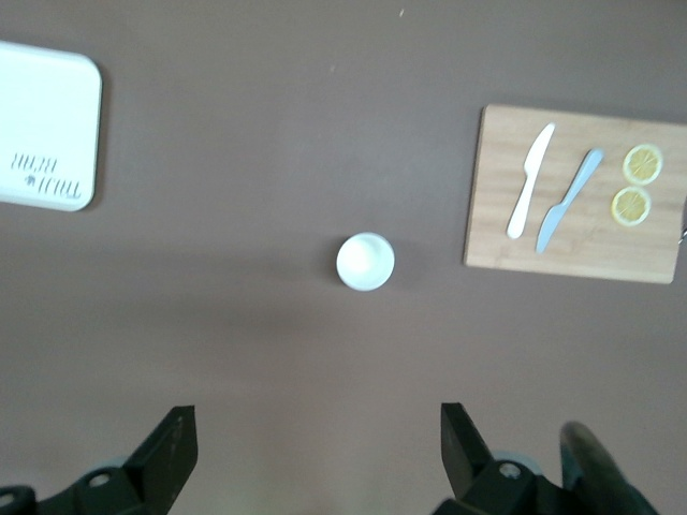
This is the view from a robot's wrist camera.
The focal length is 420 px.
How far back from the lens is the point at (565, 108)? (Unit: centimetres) Depth: 61.9 cm.
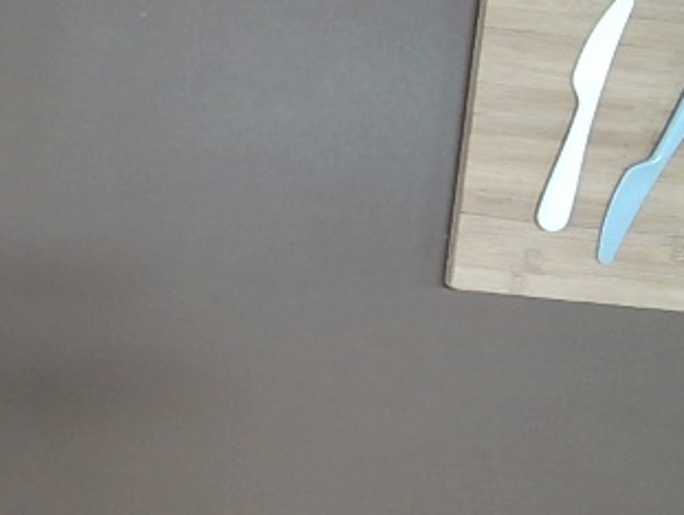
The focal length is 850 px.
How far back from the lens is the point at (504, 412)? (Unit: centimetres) Depth: 66.8 cm.
